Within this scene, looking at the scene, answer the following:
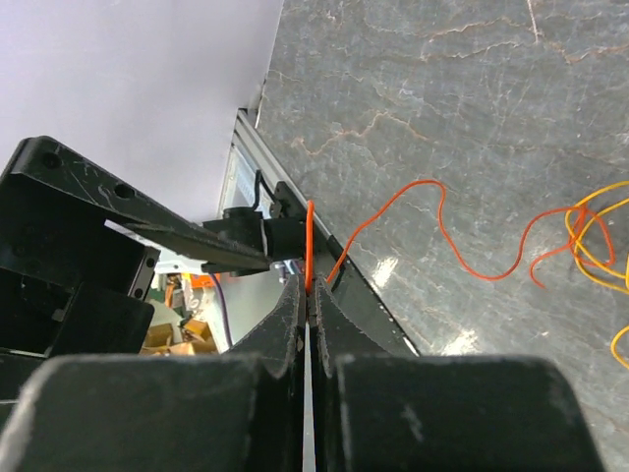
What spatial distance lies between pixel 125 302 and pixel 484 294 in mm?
284

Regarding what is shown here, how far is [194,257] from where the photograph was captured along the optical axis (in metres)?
0.22

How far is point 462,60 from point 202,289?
0.77 metres

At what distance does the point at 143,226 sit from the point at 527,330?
0.29m

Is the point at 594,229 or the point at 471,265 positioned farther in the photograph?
the point at 471,265

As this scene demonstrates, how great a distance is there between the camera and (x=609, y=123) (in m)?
0.25

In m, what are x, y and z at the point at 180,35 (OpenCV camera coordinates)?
(-0.209, -0.317, 0.602)

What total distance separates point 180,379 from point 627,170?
11.84 inches

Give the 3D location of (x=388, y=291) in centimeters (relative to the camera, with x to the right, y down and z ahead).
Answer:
(8.7, 6.3, 43.9)

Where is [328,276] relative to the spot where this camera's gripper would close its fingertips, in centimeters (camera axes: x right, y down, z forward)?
(2.4, 3.7, 37.8)

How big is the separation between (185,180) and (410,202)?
54.2cm

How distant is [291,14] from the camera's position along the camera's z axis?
546 mm

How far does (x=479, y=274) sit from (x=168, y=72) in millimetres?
572

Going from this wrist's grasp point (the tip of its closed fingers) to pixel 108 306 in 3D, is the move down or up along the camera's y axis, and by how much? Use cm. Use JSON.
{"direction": "down", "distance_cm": 2.0}

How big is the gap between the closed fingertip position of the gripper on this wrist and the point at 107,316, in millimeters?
127

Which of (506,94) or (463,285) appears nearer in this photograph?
(506,94)

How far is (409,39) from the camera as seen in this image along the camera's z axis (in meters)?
0.38

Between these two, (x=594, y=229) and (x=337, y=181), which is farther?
(x=337, y=181)

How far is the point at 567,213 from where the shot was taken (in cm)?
27.3

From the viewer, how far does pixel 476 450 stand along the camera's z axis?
2.9 centimetres

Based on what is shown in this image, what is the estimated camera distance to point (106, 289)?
0.682 ft

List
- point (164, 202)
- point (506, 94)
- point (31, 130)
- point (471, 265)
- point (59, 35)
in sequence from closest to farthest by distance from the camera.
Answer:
point (506, 94) → point (471, 265) → point (59, 35) → point (31, 130) → point (164, 202)

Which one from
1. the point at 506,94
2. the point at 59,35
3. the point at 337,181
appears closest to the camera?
the point at 506,94

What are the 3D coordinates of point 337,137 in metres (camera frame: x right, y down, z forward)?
(0.032, -0.126, 0.488)

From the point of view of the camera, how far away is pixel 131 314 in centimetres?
22.0

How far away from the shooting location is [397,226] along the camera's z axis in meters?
0.42

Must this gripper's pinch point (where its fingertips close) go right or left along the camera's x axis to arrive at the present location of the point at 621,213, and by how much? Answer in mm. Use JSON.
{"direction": "right", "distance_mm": 202}
